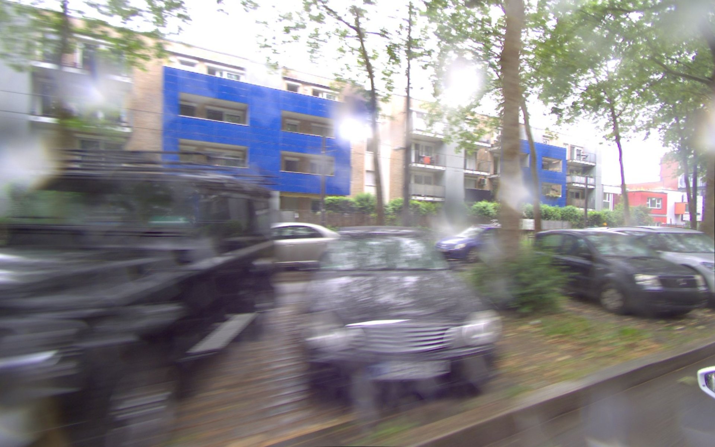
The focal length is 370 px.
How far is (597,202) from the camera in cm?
4681

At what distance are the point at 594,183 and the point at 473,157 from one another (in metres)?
19.9

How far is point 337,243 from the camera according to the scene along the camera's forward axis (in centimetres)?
574

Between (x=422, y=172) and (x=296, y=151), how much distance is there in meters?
12.6

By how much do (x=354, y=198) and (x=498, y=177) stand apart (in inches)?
761

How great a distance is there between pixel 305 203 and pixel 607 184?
5031 cm

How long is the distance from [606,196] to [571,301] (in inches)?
2261

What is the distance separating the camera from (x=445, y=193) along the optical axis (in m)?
33.8

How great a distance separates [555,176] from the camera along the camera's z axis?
42.2m

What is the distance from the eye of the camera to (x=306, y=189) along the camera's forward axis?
89.1 ft

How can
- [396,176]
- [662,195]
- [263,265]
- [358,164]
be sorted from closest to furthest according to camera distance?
[263,265]
[358,164]
[396,176]
[662,195]

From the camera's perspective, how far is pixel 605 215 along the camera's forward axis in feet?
136

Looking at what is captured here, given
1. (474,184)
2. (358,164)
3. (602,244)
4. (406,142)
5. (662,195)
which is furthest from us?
(662,195)

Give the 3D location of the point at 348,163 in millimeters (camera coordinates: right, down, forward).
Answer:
(-889, -4718, 28645)

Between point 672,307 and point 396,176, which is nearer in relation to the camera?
point 672,307

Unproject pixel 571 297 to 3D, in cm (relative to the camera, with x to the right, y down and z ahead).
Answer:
(433, 140, 751)

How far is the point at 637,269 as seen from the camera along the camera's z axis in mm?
6402

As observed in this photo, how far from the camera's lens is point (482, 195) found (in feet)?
106

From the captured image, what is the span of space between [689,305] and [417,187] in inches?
1037

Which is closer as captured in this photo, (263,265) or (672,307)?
(263,265)

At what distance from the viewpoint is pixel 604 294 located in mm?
6828

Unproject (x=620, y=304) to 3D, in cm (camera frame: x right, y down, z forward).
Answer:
(477, 139, 671)

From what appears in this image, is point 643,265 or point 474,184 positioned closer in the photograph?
point 643,265
